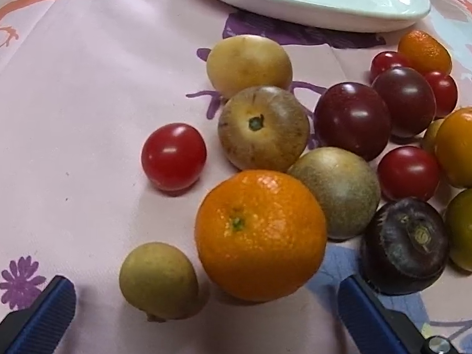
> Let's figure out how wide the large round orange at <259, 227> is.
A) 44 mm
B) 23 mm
A
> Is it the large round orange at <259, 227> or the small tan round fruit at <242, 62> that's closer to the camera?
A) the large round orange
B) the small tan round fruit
A
